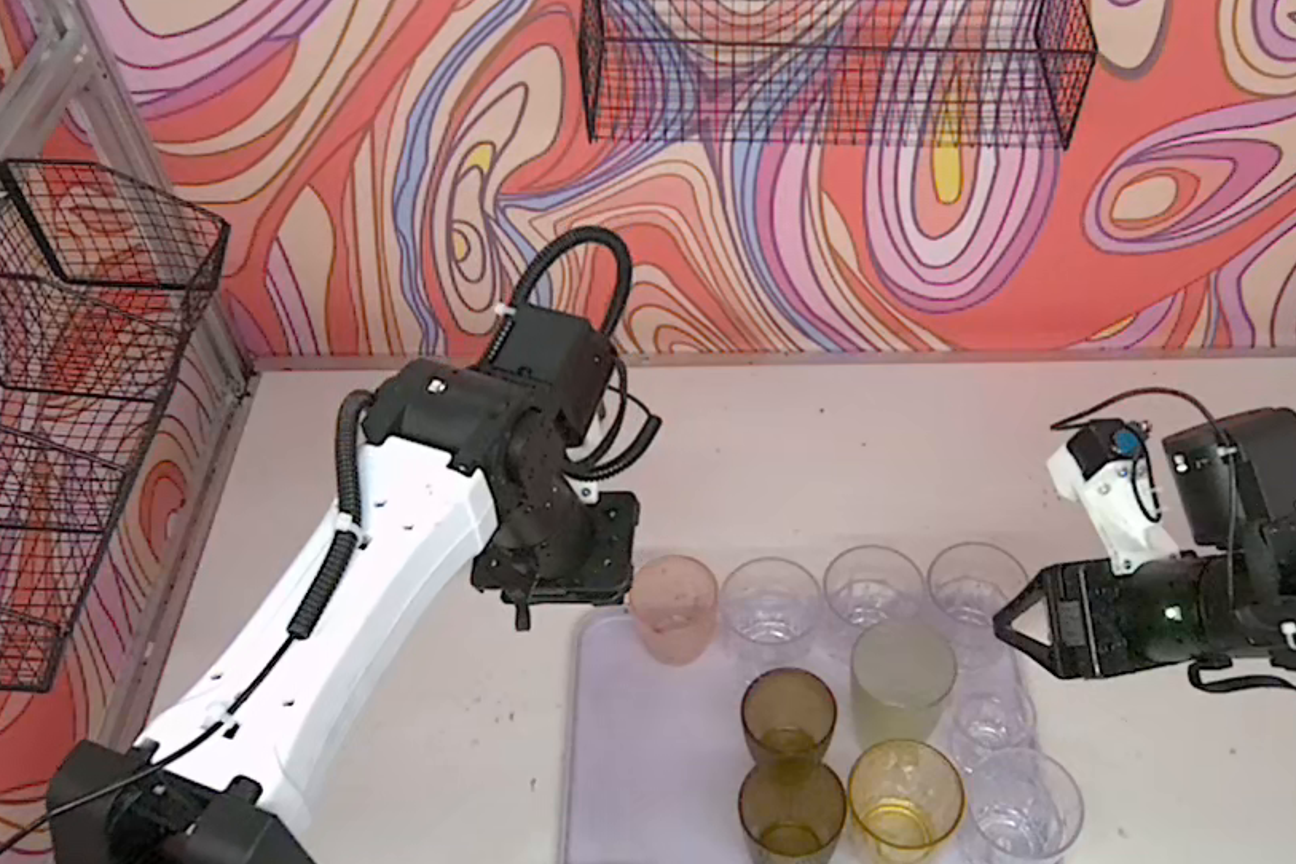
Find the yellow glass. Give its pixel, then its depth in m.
(906, 799), 0.906 m
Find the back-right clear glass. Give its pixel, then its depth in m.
(965, 582), 0.986 m
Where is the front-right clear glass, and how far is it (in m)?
(1025, 812), 0.915 m
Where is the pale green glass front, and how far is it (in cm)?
(906, 670), 87.5 cm
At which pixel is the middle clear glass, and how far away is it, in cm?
(770, 604), 99.3 cm
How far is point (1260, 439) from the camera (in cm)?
56.6
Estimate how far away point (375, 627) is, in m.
0.509
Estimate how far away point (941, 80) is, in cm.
103.6
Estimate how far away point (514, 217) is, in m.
1.142
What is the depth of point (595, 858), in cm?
89.3
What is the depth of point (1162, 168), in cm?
110.4
